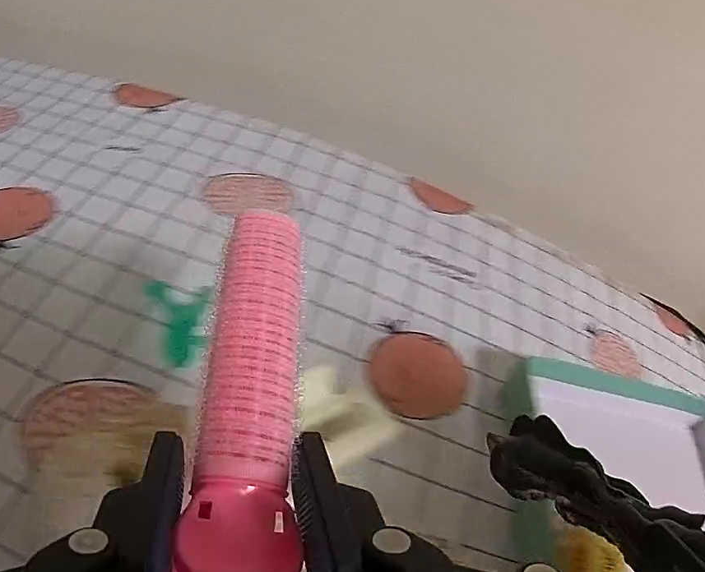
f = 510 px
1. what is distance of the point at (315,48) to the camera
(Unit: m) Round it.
I'd estimate 0.44 m.
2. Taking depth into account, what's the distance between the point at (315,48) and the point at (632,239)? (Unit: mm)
approx 380 mm
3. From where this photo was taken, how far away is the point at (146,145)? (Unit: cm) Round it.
That's 38 cm.
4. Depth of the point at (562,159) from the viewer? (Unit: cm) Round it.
About 46 cm from the camera.
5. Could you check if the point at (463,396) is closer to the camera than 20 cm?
Nope.
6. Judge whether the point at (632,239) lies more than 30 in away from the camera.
Nope.
